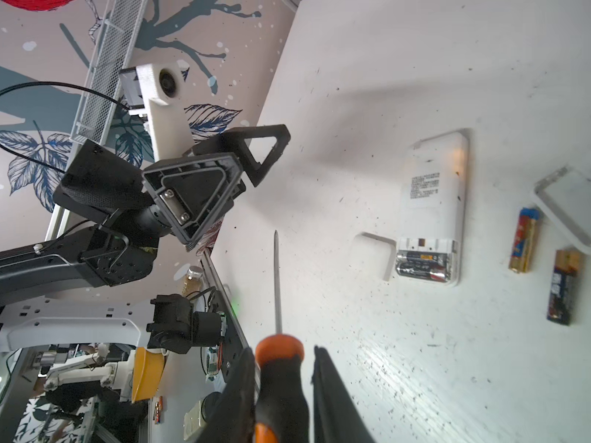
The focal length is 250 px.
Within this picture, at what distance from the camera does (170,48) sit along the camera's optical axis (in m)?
0.596

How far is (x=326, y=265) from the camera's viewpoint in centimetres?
33.8

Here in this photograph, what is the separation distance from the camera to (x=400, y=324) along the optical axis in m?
0.242

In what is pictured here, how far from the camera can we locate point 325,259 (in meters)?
0.343

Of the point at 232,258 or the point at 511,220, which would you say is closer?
the point at 511,220

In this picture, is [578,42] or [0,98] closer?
[578,42]

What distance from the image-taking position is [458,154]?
0.735 feet

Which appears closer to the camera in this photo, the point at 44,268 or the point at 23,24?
the point at 44,268

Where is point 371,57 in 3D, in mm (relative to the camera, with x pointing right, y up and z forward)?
(110, 227, 370)

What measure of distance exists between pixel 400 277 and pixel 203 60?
0.684 meters

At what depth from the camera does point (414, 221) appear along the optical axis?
9.38 inches

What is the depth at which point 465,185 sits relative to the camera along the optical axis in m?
0.226

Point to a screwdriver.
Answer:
(277, 283)

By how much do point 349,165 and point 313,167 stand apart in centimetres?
8.2

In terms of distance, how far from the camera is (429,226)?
8.91 inches

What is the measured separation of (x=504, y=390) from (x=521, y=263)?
3.19 inches

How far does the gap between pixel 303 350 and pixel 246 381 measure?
0.028 m

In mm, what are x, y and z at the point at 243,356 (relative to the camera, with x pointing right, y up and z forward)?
(-18, -45, 88)
